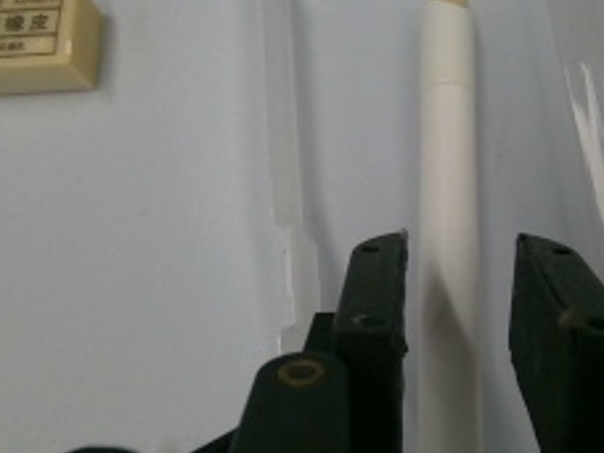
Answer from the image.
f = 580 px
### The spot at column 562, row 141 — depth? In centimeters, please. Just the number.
12.9

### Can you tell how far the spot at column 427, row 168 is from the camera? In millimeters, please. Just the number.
125

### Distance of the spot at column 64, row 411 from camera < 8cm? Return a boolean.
false

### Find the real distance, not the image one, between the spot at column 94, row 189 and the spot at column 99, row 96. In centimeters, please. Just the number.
2.5

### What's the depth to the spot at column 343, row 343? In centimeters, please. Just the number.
7.1

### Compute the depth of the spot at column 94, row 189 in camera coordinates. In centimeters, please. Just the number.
14.9

